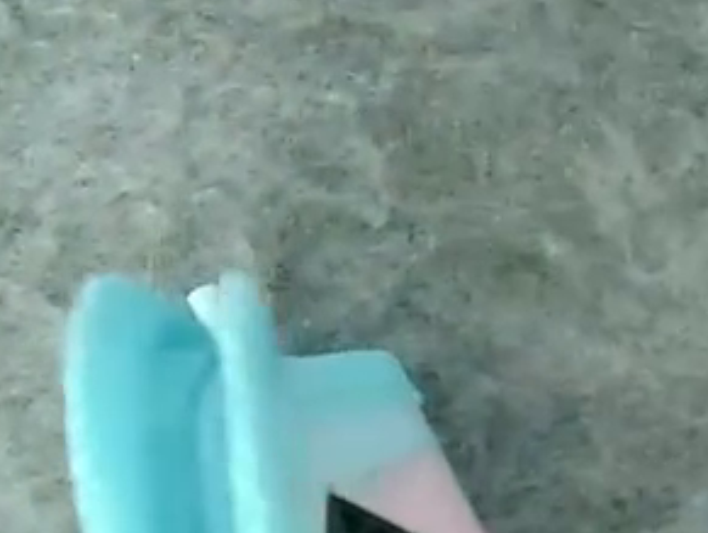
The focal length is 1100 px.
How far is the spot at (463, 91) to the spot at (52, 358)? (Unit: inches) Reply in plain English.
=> The distance from the spot at (463, 91) to the spot at (52, 358) is 3.0 inches.
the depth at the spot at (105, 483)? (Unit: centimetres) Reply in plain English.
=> Along the camera's viewing axis, the spot at (105, 483) is 9.2 centimetres out.
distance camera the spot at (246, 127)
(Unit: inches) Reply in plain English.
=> From where the picture was taken, the spot at (246, 127) is about 6.9 inches away.
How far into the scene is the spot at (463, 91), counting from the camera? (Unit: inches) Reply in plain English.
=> Measured from the camera, the spot at (463, 91) is 6.9 inches away.
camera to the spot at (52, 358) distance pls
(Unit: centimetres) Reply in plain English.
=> In camera coordinates, the spot at (52, 358) has a depth of 17.2 centimetres.
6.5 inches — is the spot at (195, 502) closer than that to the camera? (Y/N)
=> Y.
